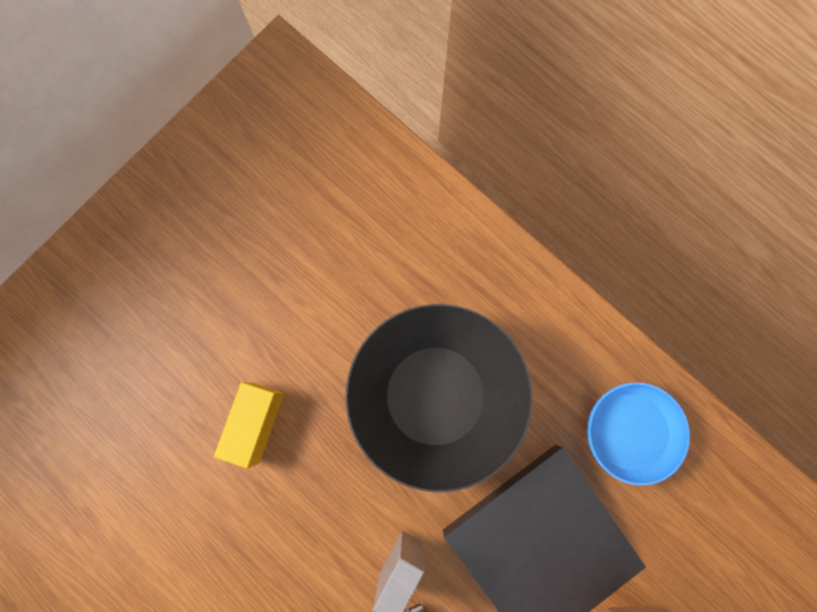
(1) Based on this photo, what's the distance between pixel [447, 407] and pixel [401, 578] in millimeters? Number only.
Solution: 172
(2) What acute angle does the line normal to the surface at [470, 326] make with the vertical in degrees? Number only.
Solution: 71
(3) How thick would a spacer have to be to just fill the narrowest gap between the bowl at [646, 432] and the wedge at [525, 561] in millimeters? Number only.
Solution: 19
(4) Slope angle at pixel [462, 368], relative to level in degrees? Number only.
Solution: 0
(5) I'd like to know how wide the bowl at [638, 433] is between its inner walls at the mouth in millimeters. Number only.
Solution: 90
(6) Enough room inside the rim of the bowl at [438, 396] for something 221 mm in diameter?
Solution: No
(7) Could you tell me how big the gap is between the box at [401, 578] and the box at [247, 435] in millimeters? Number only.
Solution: 152
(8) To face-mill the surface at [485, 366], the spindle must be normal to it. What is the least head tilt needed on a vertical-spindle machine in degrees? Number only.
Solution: 60
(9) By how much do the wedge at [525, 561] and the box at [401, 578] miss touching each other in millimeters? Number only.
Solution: 22
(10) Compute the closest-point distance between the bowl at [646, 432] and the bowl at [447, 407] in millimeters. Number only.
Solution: 76
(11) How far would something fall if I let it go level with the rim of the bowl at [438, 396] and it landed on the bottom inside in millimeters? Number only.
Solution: 81
